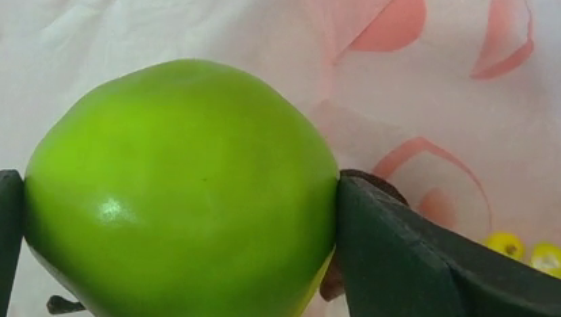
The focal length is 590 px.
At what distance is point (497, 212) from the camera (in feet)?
0.941

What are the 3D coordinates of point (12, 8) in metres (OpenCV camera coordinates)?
(-0.191, -0.107, 0.392)

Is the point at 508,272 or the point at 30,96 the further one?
the point at 30,96

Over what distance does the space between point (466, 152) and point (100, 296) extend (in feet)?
0.701

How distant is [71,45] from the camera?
37.5cm

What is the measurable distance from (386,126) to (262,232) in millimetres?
192

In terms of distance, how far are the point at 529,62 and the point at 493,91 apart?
0.020 metres

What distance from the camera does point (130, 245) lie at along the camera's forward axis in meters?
0.117

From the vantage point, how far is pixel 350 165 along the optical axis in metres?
0.309

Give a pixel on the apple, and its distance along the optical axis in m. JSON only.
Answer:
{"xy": [180, 245], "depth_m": 0.117}

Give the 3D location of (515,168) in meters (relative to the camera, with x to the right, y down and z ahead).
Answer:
(0.105, 0.004, 0.286)

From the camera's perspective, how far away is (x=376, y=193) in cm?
13.3

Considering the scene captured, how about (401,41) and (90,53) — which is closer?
(401,41)

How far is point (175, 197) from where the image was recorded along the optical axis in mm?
118

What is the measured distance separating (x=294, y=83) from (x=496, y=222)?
11.9 cm

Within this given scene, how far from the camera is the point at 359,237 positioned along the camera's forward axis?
0.436 feet

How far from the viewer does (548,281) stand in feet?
0.289

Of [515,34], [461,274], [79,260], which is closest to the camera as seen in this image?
[461,274]
